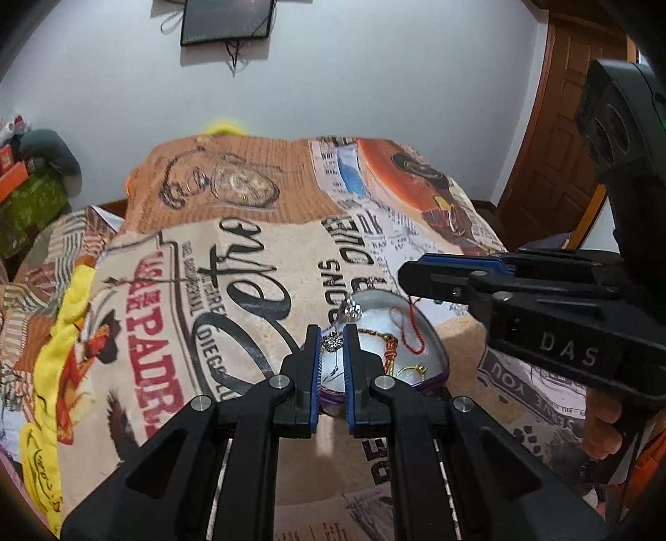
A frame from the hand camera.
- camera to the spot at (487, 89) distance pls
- I'd say 117.5cm.
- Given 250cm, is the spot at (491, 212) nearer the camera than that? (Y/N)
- Y
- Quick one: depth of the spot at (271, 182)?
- Maybe 47.4cm.
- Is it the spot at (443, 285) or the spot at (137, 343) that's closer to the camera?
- The spot at (443, 285) is in front.
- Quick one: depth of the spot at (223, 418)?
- It's roughly 6.4cm from the lens.
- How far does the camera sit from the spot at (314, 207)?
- I'd say 41.9cm.
